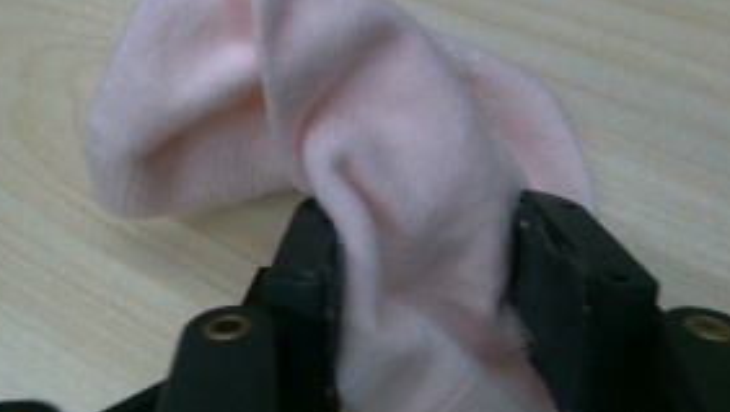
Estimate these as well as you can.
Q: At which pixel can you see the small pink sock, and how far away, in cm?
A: (355,136), 8.8 cm
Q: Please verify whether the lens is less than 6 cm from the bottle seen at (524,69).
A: I can't find the bottle in this picture.
